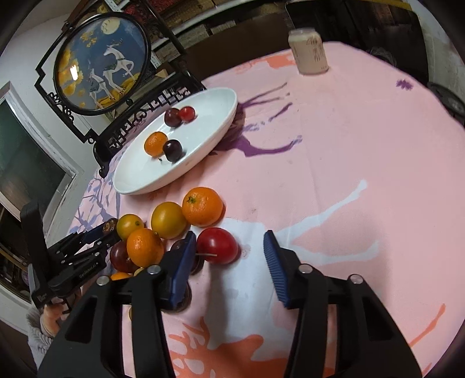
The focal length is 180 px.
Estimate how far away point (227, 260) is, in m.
0.13
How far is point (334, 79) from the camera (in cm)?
21.9
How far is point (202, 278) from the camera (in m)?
0.14
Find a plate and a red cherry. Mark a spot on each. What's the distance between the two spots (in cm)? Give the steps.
Plate: at (139, 174), depth ≈ 28.9 cm
Red cherry: at (216, 244), depth ≈ 12.5 cm
Difference across the image ≈ 16.6 cm
Depth difference = 28.9 - 12.5 = 16.4 cm
Distance = √(difference across the image² + depth difference²) = √(16.6² + 16.4²) = 23.3 cm
